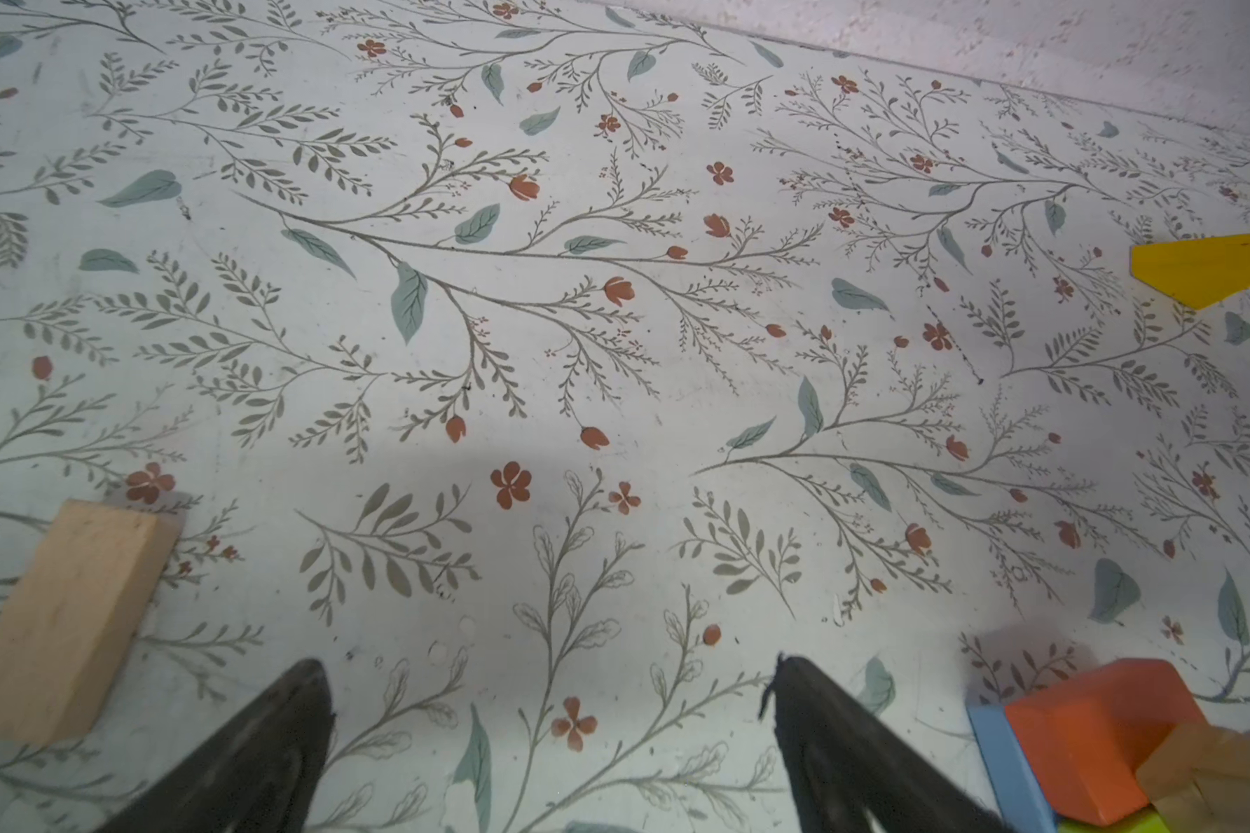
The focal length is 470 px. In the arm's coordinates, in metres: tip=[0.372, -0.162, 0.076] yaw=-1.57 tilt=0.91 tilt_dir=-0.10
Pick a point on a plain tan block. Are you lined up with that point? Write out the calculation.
Plain tan block: pixel (29, 696)
Going straight down, the gripper lands at: (522, 676)
Gap right in the image ≈ -0.136 m
Gap up in the image ≈ -0.003 m
Image right, in the arm's axes = (cos(yaw), sin(yaw)) = (cos(-1.57), sin(-1.57)) = (0.001, -1.000)
Image up, in the arm's axes = (-sin(yaw), cos(yaw)) = (1.000, 0.001)
Move = gap right * image right + gap up * image up = -0.136 * (0.001, -1.000) + (-0.003) * (1.000, 0.001) = (-0.003, 0.136) m
Target = tip + move = (0.372, -0.162) + (-0.003, 0.136) = (0.369, -0.026) m
Distance to move = sqrt((-0.003)^2 + 0.136^2) = 0.136 m
Lined up (within 0.02 m)? 0.136 >= 0.02, so no
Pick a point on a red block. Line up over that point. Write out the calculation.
Red block: pixel (1089, 728)
Going straight down, the gripper lands at: (522, 676)
Gap right in the image ≈ 0.179 m
Gap up in the image ≈ -0.014 m
Image right, in the arm's axes = (cos(yaw), sin(yaw)) = (cos(-1.57), sin(-1.57)) = (0.001, -1.000)
Image up, in the arm's axes = (-sin(yaw), cos(yaw)) = (1.000, 0.001)
Move = gap right * image right + gap up * image up = 0.179 * (0.001, -1.000) + (-0.014) * (1.000, 0.001) = (-0.014, -0.179) m
Target = tip + move = (0.372, -0.162) + (-0.014, -0.179) = (0.358, -0.341) m
Distance to move = sqrt((-0.014)^2 + (-0.179)^2) = 0.180 m
Lined up before the move (within 0.02 m)? 0.180 >= 0.02, so no
